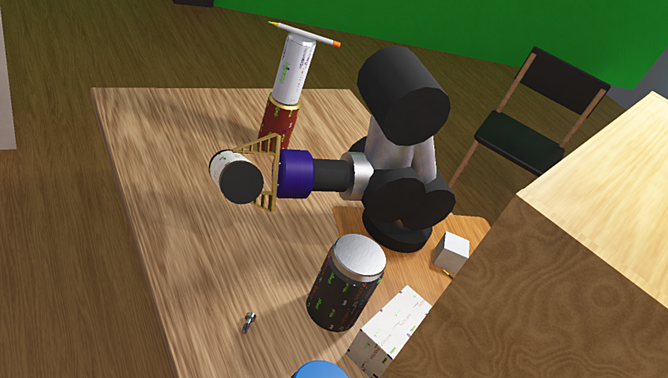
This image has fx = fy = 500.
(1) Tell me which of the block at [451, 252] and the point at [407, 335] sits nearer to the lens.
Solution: The point at [407, 335], by the look of it.
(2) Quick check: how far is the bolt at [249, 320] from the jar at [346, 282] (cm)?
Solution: About 15.5 cm apart.
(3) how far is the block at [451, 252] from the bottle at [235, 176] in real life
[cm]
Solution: Best guess: 44.9 cm.
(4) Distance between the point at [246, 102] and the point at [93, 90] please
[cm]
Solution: Roughly 31.8 cm in a straight line.
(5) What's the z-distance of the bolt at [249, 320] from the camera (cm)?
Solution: That's 71.4 cm.
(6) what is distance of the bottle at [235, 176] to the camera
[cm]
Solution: Looks like 65.9 cm.
